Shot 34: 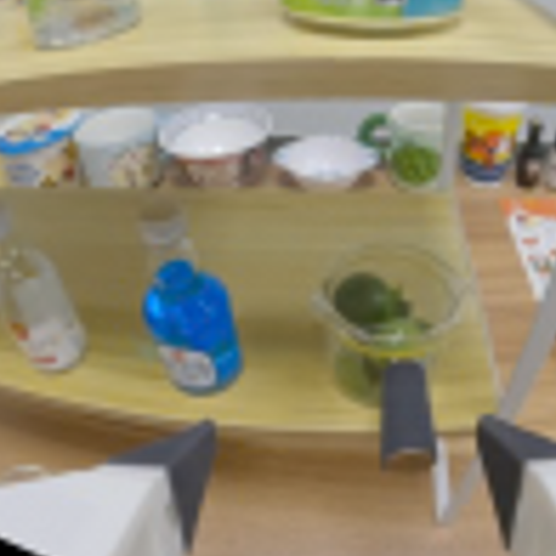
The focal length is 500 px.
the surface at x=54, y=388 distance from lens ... 247 millimeters.
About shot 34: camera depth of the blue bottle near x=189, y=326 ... 208 millimeters.
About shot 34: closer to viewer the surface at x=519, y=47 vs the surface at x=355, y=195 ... The surface at x=519, y=47.
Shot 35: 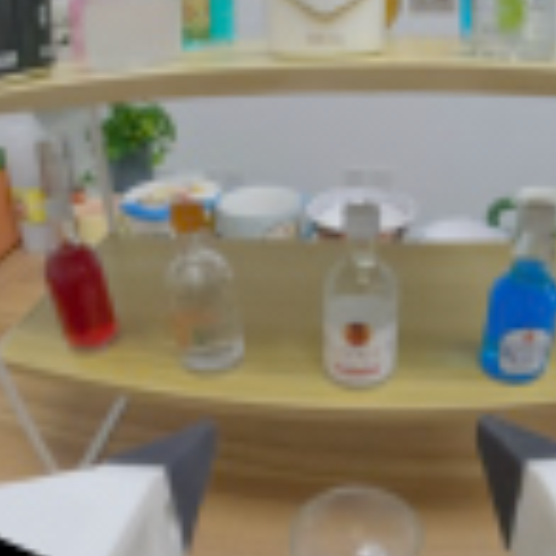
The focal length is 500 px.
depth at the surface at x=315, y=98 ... 1948 millimeters.
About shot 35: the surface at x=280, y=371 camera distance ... 282 millimeters.
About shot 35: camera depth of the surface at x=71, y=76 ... 209 millimeters.
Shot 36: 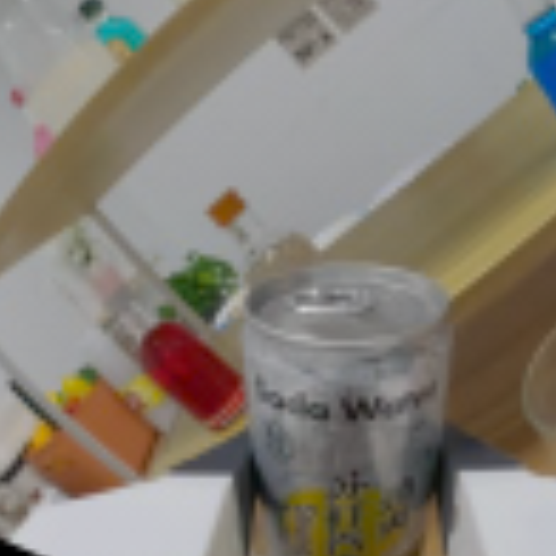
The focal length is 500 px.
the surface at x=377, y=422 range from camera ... 93 millimeters.
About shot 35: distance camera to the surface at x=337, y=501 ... 233 millimeters.
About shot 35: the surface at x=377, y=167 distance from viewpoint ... 2045 millimeters.
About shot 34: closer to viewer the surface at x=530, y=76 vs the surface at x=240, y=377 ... The surface at x=530, y=76.
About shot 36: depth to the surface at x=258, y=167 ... 2053 millimeters.
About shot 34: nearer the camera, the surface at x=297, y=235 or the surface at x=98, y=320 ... The surface at x=98, y=320.
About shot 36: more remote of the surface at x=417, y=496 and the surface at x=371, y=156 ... The surface at x=371, y=156.
